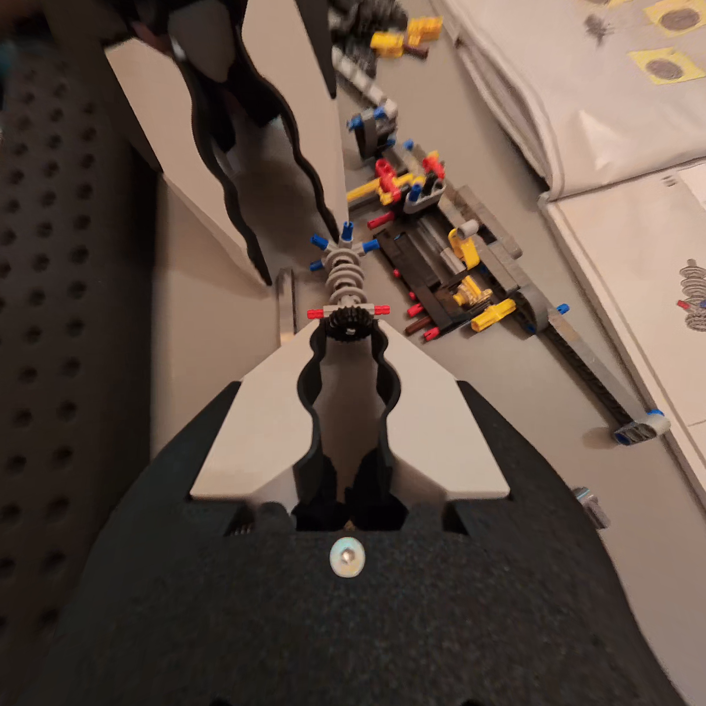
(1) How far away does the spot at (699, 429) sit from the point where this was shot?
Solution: about 13.9cm
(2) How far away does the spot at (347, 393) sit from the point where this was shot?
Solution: about 15.9cm
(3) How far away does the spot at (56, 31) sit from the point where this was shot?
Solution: about 10.7cm
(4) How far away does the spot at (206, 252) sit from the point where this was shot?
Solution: about 18.6cm
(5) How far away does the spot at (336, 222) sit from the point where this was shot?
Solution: about 15.2cm
